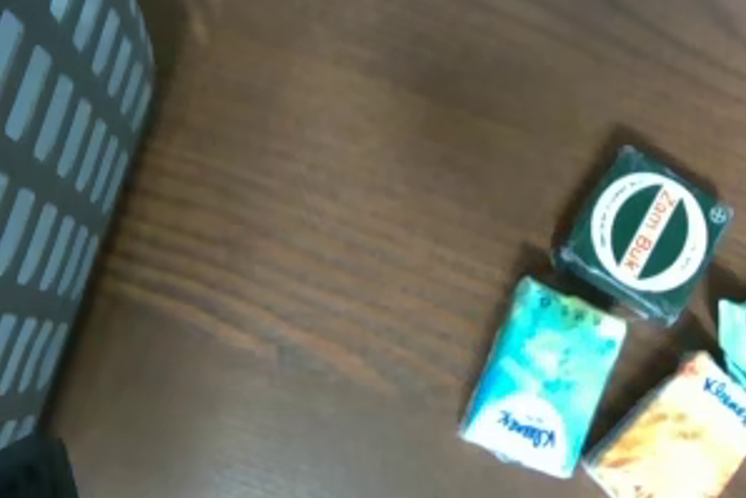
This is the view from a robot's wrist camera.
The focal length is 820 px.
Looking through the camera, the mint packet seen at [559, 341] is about 358 millimeters away.
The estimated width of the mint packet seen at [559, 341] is 51 millimeters.
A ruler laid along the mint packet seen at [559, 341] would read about 75 millimeters.
